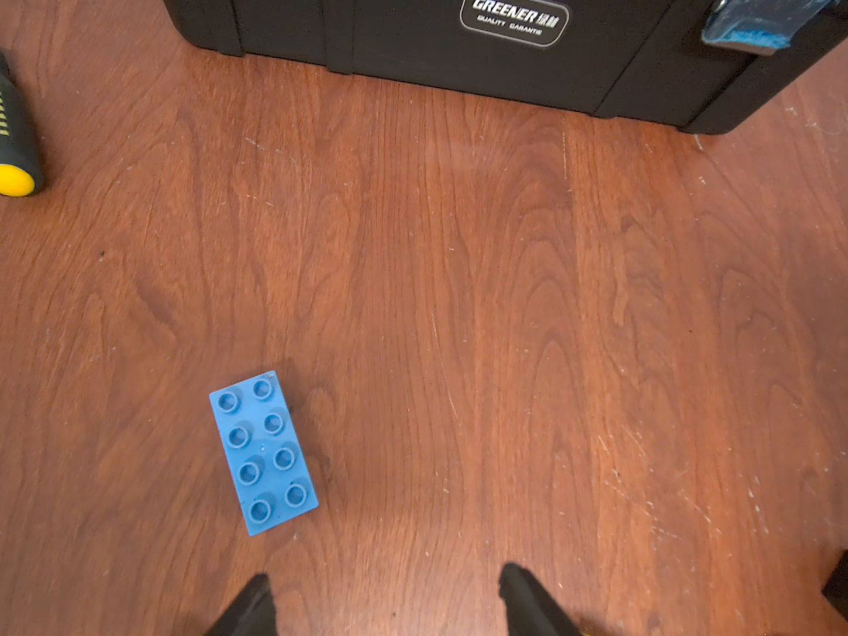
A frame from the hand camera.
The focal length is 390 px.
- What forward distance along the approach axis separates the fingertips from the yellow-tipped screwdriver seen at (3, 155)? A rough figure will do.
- 15 cm.
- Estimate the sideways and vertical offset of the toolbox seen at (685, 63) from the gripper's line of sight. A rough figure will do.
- 17 cm to the right; 13 cm up.
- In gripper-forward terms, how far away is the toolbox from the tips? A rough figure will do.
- 21 cm.
